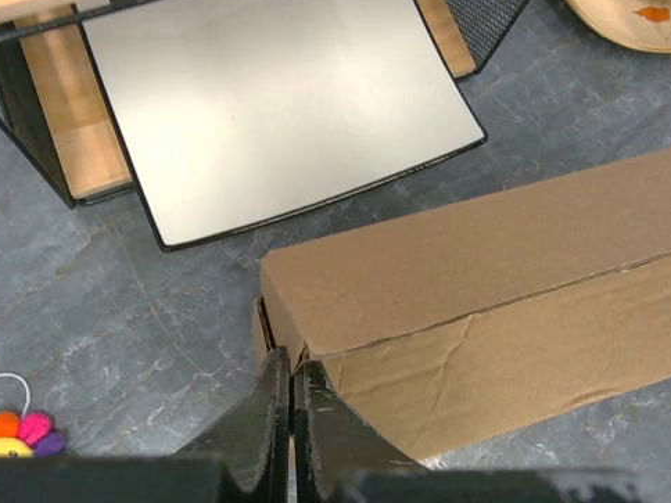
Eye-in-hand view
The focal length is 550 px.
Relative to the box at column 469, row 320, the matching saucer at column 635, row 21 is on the right in the image.
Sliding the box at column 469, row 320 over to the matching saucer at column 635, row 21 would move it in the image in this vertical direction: up.
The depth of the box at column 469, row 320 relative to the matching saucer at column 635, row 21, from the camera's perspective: closer.
